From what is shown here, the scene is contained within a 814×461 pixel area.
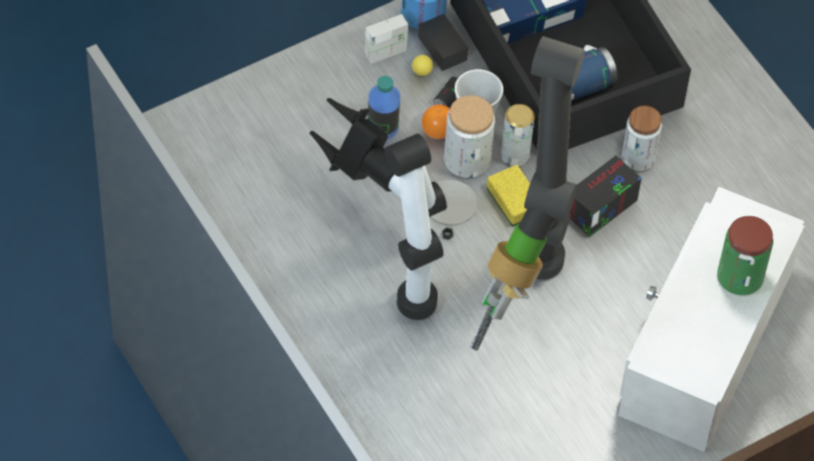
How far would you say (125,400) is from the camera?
5.86m

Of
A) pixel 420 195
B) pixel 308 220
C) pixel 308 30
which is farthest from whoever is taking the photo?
pixel 308 30

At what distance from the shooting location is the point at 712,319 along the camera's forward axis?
16.213ft

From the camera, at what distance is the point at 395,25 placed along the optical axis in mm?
5370

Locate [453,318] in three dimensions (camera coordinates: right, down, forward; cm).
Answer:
(8.3, 15.8, 511.6)

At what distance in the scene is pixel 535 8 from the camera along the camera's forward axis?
17.772ft

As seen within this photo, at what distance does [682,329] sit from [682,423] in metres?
0.16

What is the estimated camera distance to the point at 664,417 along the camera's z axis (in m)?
4.95

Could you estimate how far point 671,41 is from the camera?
209.75 inches

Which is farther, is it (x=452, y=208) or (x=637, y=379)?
(x=452, y=208)

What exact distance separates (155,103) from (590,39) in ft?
3.99

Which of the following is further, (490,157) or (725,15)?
(725,15)

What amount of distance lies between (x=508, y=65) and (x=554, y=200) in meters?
0.77

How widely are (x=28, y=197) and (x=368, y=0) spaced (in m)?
0.92

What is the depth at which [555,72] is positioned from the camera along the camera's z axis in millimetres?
4527

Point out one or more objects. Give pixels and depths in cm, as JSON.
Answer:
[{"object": "block", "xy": [442, 42], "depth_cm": 540.7}, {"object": "battery", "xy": [446, 93], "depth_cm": 535.0}]

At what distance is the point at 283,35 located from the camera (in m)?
6.40

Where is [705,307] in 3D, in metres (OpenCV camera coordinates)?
(0.518, 0.134, 4.954)
